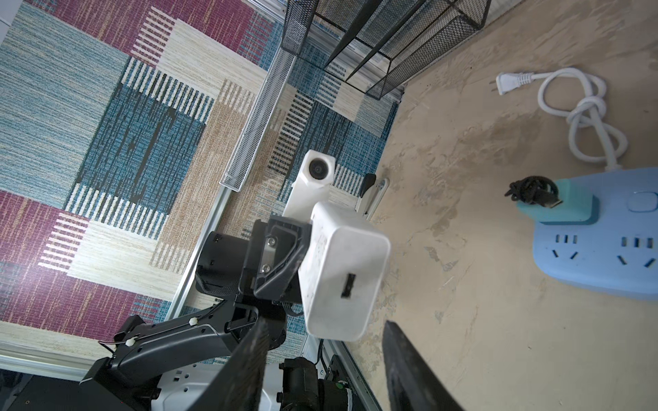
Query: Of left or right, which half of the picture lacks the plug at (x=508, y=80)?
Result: left
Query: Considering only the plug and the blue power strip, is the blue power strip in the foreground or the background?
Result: the foreground
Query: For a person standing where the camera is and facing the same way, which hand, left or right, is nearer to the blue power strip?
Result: right
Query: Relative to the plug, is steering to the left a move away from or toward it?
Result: away from
